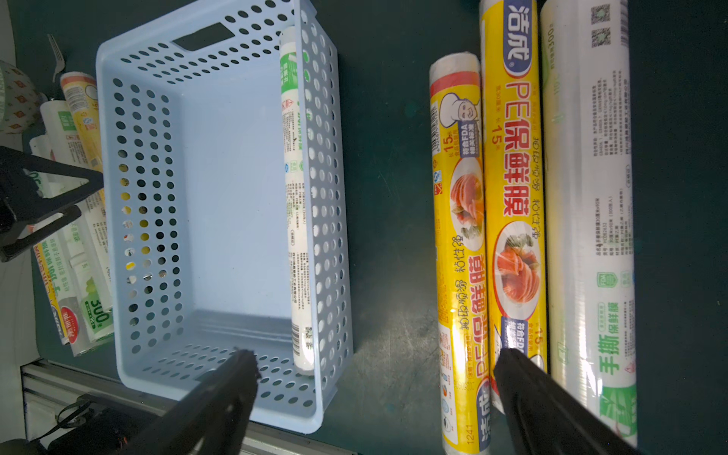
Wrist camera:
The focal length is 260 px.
jaw alignment to the basket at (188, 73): 0.223 m to the left, then 0.101 m up
fingertip approach distance the basket: 0.285 m
